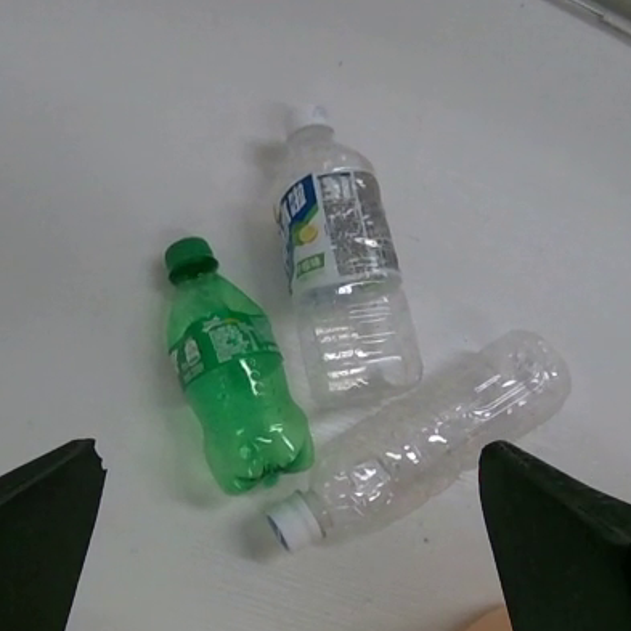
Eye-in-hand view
Give me the range from the camera to the white-capped bottle located at column 360, row 350.
A) 0.11 meters B) 0.21 meters C) 0.41 meters
Answer: C) 0.41 meters
Does the white-capped bottle located at column 360, row 350 stretch wider than 0.044 meters?
A) Yes B) No
Answer: A) Yes
Length of the white-capped bottle located at column 360, row 350 (longest side)?
A) 0.37 meters B) 0.70 meters C) 0.20 meters
Answer: C) 0.20 meters
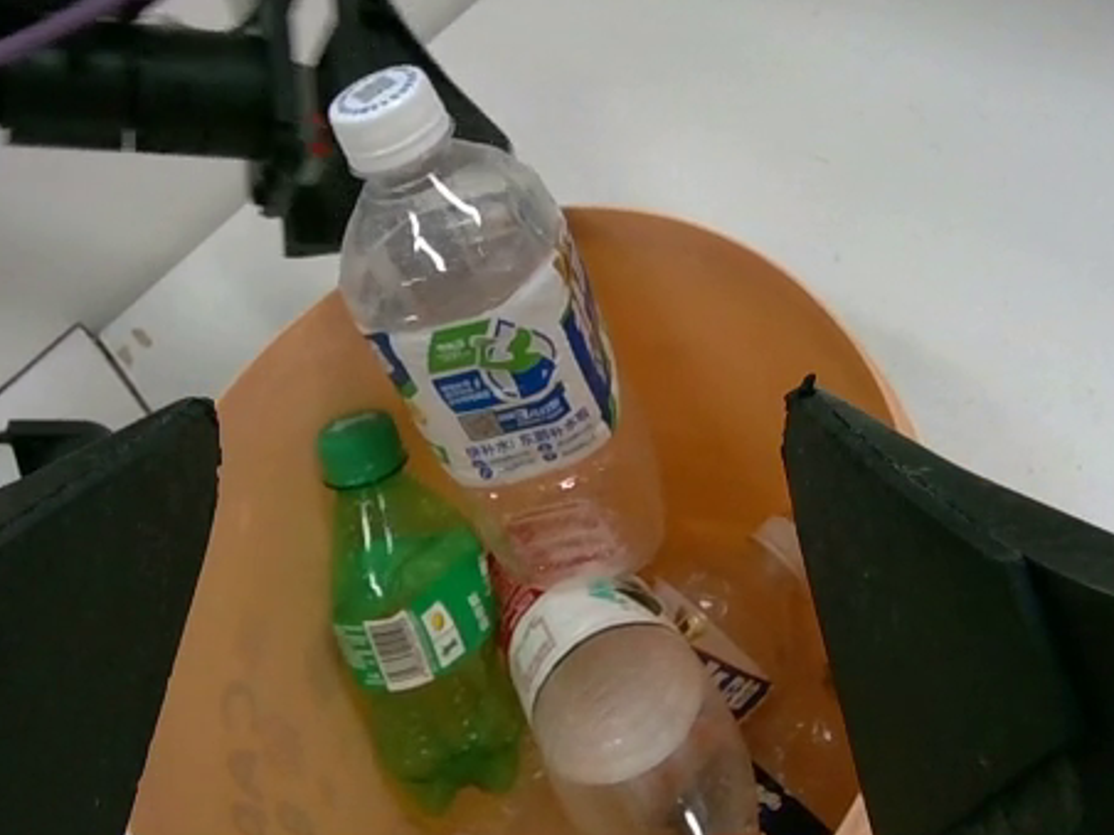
Give me the range from the camera to the bin.
A) 0.06 meters B) 0.31 meters C) 0.18 meters D) 0.10 meters
Answer: B) 0.31 meters
Does the green bottle stretch wider than 0.08 meters?
A) Yes B) No
Answer: B) No
Length of the green bottle (longest side)?
A) 0.31 meters B) 0.15 meters
Answer: B) 0.15 meters
